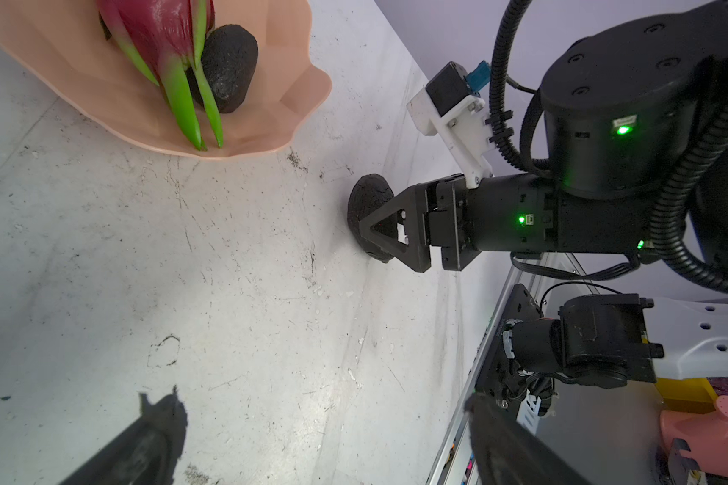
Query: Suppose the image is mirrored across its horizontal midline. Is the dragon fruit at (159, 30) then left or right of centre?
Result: left
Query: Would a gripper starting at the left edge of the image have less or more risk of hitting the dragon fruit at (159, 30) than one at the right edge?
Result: more
